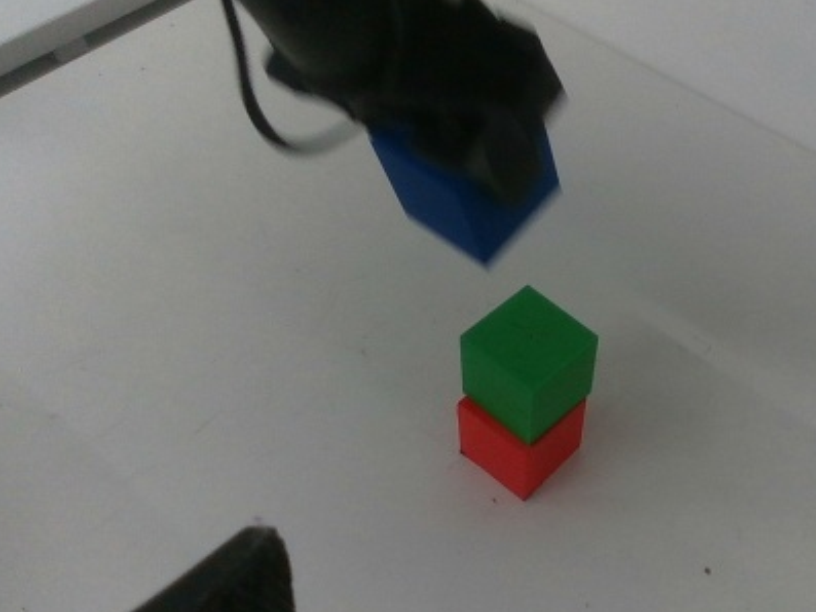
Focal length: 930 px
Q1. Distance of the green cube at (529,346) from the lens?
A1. Looks like 45.5 centimeters.

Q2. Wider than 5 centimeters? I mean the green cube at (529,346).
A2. Yep

